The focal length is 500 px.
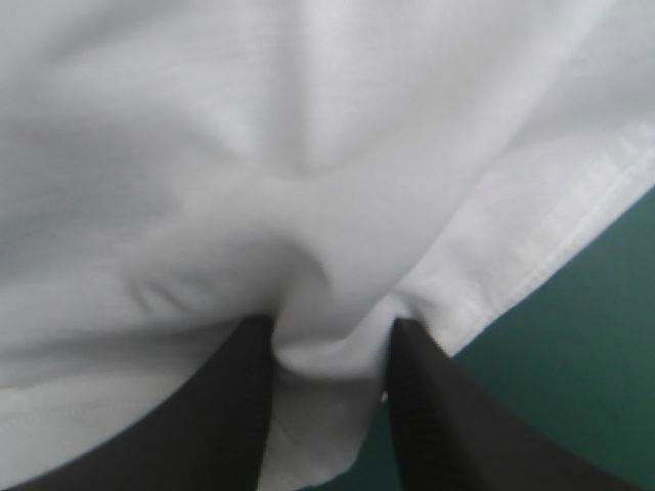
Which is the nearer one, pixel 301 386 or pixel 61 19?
pixel 61 19

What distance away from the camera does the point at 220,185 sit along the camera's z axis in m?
0.106

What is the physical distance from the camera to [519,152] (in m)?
0.112

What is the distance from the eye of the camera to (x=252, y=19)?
0.098 meters

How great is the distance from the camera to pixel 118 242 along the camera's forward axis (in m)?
0.108

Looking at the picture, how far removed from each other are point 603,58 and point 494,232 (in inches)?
1.64

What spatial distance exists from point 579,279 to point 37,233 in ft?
0.390

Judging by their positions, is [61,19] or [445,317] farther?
[445,317]

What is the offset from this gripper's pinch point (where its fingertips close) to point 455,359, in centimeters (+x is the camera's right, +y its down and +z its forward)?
(3.0, 0.2, 0.2)

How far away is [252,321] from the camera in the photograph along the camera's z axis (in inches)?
4.45

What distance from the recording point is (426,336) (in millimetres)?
108

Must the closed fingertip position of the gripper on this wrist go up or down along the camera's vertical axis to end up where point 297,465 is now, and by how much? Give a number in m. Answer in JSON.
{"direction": "down", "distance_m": 0.030}

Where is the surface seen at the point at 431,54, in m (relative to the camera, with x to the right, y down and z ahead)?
(0.022, -0.034, 0.104)

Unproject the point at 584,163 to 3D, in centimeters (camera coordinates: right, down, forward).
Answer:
(5.8, -1.3, 11.5)

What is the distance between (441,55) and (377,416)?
0.287 feet

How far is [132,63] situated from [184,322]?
56 mm

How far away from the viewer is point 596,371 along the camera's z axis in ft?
0.397

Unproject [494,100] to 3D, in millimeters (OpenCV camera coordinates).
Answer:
(34, -25, 103)

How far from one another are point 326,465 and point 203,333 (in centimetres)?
4.8

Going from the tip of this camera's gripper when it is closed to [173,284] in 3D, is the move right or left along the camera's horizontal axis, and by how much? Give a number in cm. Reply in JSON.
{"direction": "left", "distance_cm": 3.5}

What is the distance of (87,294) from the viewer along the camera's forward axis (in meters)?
0.109

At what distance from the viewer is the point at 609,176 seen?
11.3cm

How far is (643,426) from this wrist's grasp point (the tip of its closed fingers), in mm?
79
